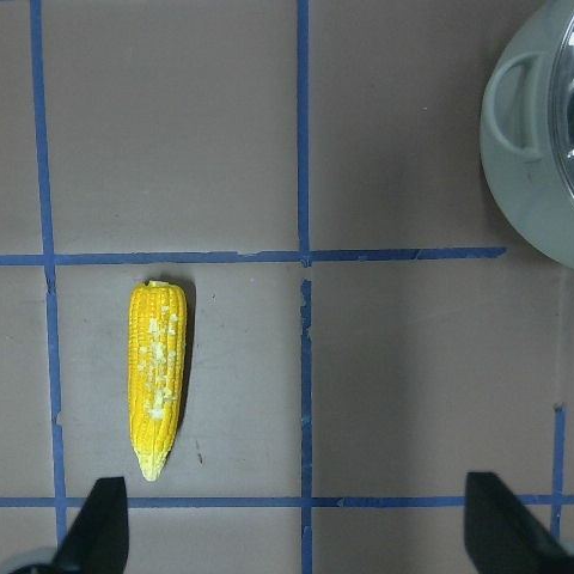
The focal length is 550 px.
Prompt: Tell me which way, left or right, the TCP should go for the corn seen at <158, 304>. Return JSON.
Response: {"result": "left"}

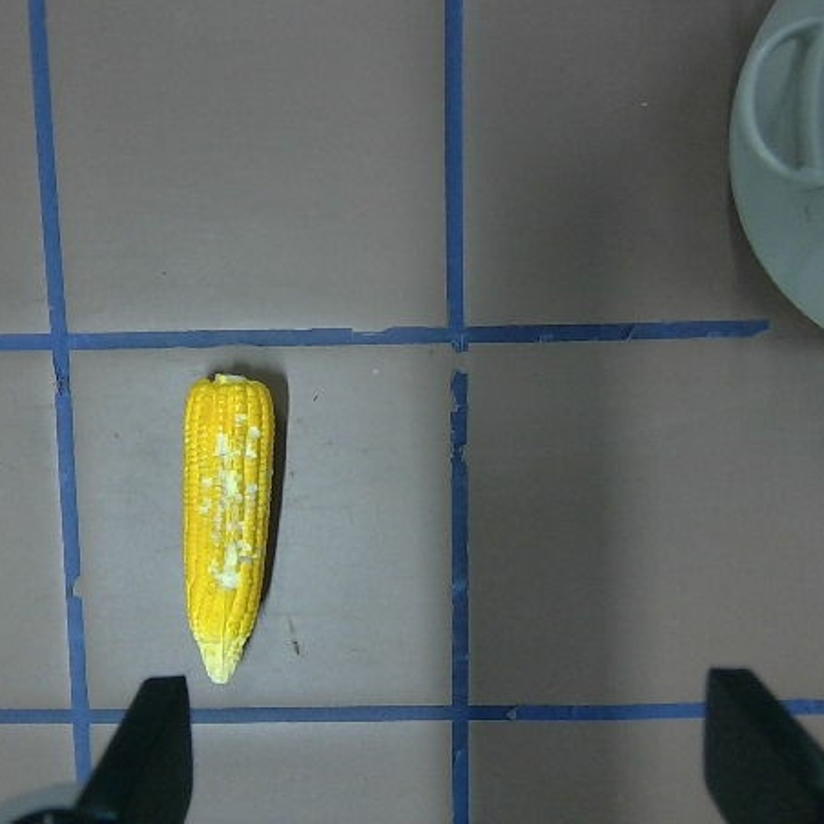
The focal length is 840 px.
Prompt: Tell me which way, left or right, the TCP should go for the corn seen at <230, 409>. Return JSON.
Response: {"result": "left"}

